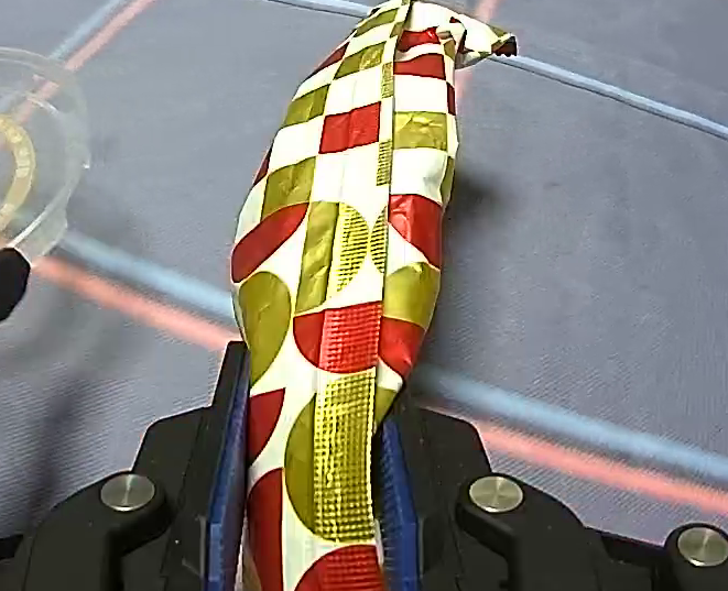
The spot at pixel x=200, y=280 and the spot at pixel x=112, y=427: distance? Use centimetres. 5.3
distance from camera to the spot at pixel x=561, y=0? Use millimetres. 314
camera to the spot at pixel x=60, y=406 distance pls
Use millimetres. 168
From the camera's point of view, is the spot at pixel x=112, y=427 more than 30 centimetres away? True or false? False
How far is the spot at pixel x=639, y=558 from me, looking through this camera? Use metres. 0.076
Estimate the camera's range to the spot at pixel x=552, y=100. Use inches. 10.4
